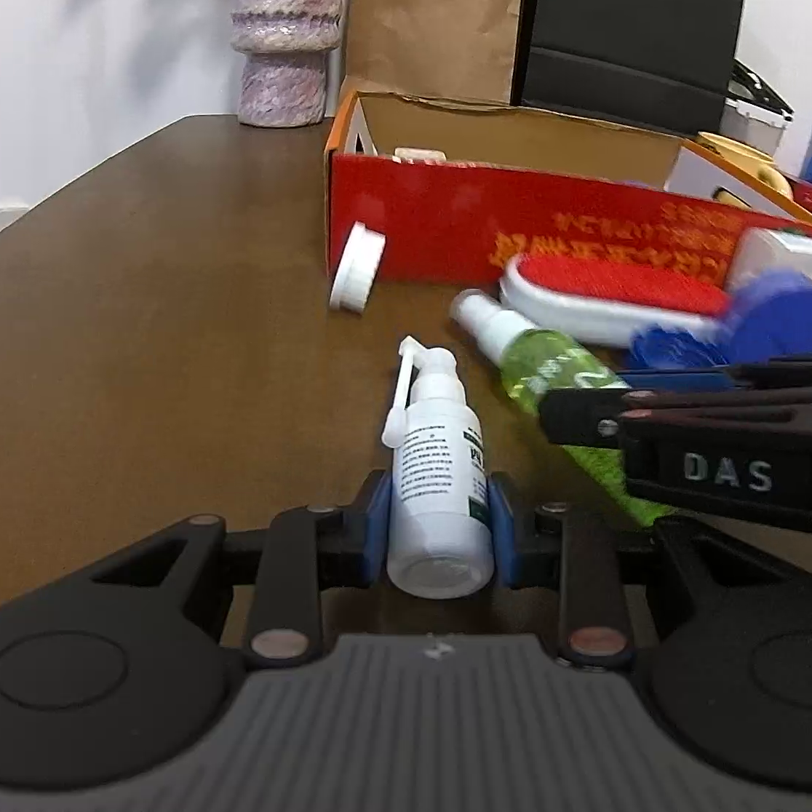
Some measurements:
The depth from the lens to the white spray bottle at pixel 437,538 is 4.7 inches.
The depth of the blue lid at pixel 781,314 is 8.5 inches.
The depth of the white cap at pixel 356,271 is 9.3 inches.
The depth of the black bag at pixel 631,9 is 19.5 inches.
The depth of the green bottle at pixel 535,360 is 7.8 inches.
